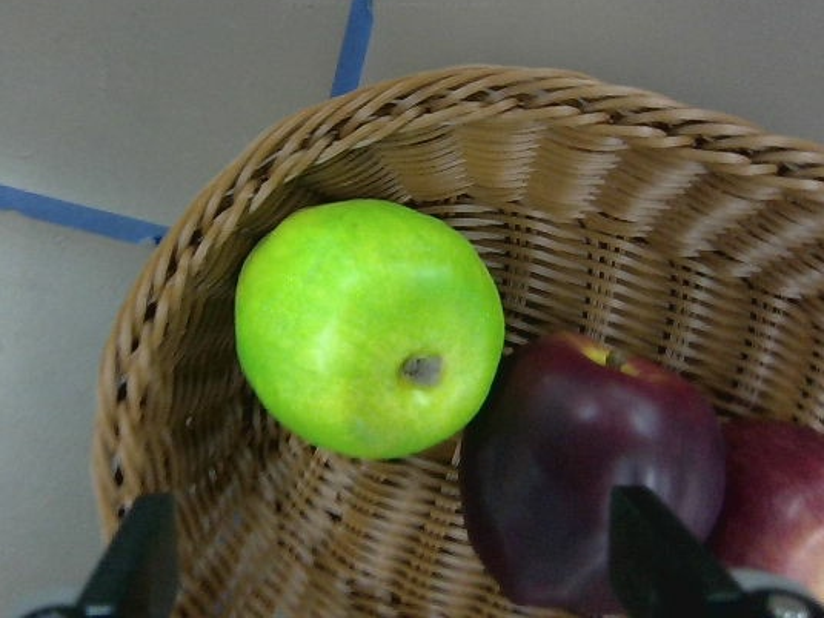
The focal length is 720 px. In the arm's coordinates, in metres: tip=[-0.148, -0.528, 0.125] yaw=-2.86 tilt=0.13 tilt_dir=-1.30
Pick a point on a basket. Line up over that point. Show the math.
Basket: pixel (644, 222)
Where the gripper would land: (376, 450)
Error right in the picture ≈ 0.098 m
Error up in the picture ≈ 0.066 m
Picture right, in the arm's axes = (cos(yaw), sin(yaw)) = (cos(-2.86), sin(-2.86)) = (-0.961, -0.278)
Picture up, in the arm's axes = (-sin(yaw), cos(yaw)) = (0.278, -0.961)
Move = error right × picture right + error up × picture up = 0.098 × (-0.961, -0.278) + 0.066 × (0.278, -0.961) = (-0.076, -0.091) m
New position = tip + move = (-0.148, -0.528) + (-0.076, -0.091) = (-0.224, -0.619) m
Length of the move = √((-0.076)² + (-0.091)²) = 0.119 m
Already lined up (within 0.02 m)? 0.119 ≥ 0.02, so no
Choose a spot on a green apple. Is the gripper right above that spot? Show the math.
Green apple: pixel (371, 311)
Where the gripper would land: (376, 450)
Error right in the picture ≈ -0.002 m
Error up in the picture ≈ 0.041 m
Picture right, in the arm's axes = (cos(yaw), sin(yaw)) = (cos(-2.86), sin(-2.86)) = (-0.961, -0.278)
Picture up, in the arm's axes = (-sin(yaw), cos(yaw)) = (0.278, -0.961)
Move = error right × picture right + error up × picture up = -0.002 × (-0.961, -0.278) + 0.041 × (0.278, -0.961) = (0.013, -0.039) m
New position = tip + move = (-0.148, -0.528) + (0.013, -0.039) = (-0.135, -0.567) m
Length of the move = √(0.013² + (-0.039)²) = 0.041 m
Lined up (within 0.02 m)? 0.041 ≥ 0.02, so no
